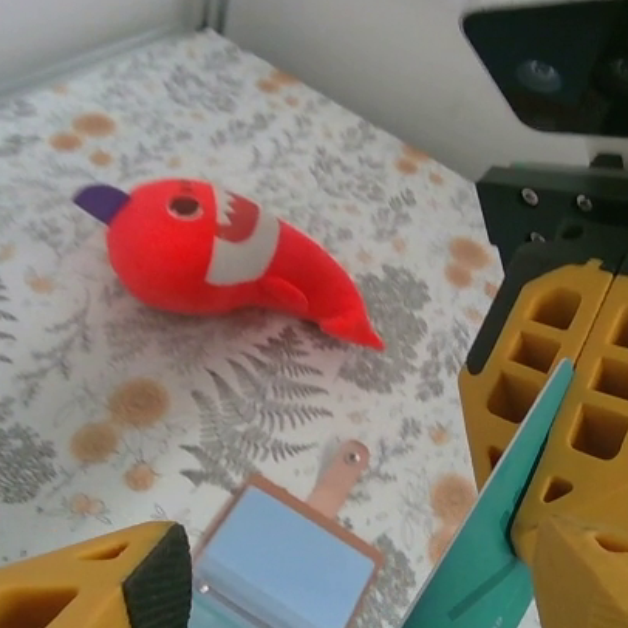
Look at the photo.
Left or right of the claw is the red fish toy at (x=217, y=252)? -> Left
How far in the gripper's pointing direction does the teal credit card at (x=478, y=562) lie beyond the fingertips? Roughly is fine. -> 2 cm
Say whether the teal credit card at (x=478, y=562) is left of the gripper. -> No
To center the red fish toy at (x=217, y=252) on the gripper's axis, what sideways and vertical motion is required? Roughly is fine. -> 10 cm to the left, then 7 cm down
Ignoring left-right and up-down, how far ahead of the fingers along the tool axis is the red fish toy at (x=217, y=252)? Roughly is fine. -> 33 cm
